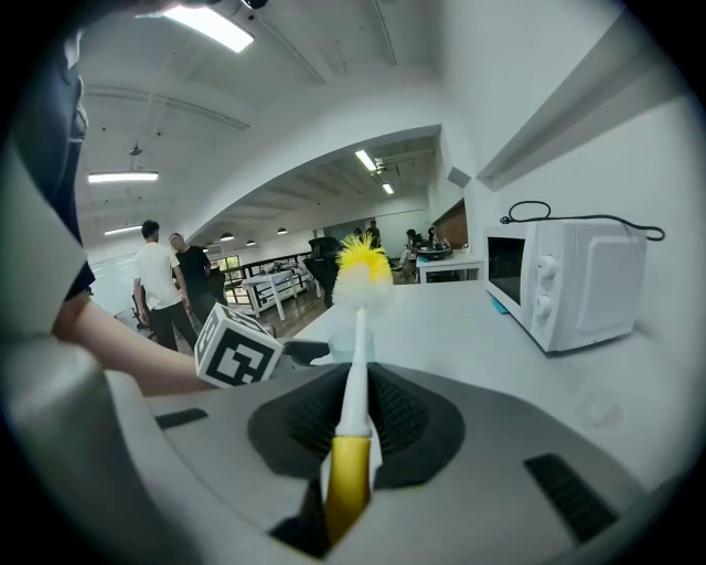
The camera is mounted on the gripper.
point (263, 379) depth value: 0.133 m
3D dist point (288, 285) to point (385, 340): 3.951 m
nearest to cam (point (288, 285)|point (425, 337)): Point (425, 337)
closer one (point (500, 202), point (226, 251)): Point (500, 202)
point (385, 152) z distance from camera: 3.276 m
